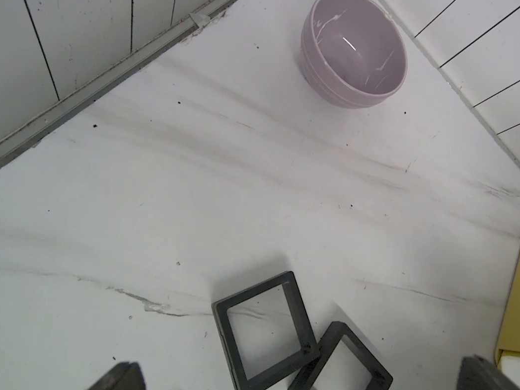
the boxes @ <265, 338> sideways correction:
20 mm to the left
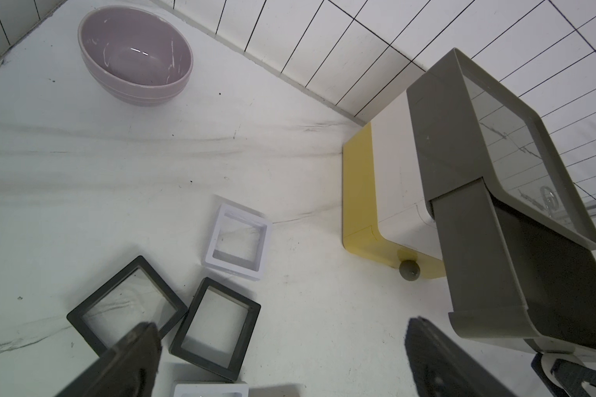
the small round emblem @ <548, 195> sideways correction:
306 mm to the right
